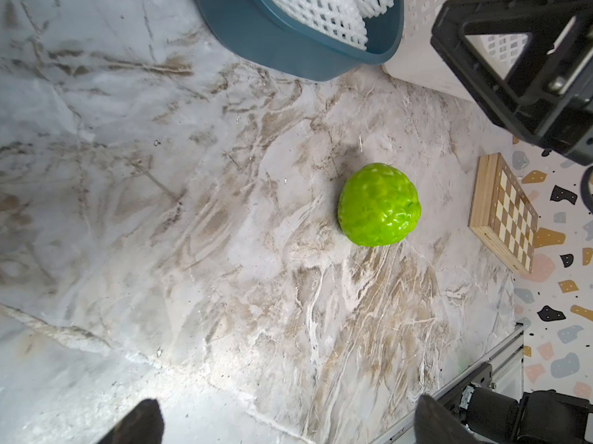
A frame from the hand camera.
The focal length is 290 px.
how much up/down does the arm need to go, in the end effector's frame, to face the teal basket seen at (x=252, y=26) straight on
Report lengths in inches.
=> up by 4.7 inches
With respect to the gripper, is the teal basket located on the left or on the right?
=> left
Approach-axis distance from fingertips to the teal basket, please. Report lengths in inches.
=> 6.2 inches
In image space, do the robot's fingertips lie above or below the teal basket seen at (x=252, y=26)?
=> below
